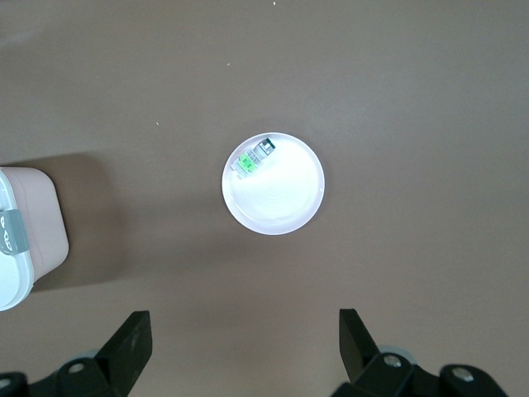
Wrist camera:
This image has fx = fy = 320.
Does the ray from the fingers go within 3 centimetres of the pink plate at (282, 203)?
[A] Yes
[B] No
Answer:
[B]
Robot self-check: advance 20 centimetres in gripper direction; still short of the pink plate at (282, 203)?
[A] Yes
[B] No
Answer:
[A]
